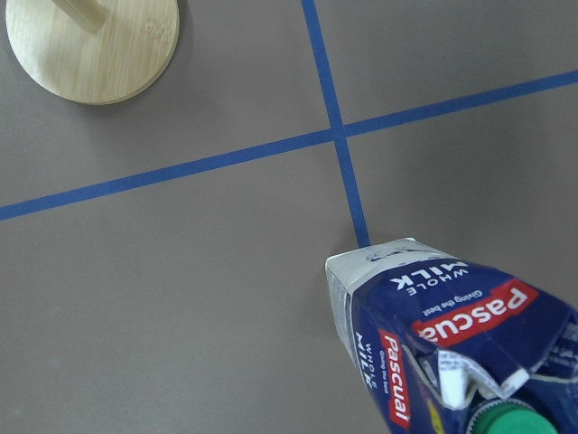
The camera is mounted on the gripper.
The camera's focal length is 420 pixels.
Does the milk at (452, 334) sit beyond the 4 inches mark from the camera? Yes
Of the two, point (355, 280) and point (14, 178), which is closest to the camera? Point (355, 280)
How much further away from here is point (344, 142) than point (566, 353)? Approximately 7.4 inches
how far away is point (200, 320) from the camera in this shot Approximately 13.3 inches
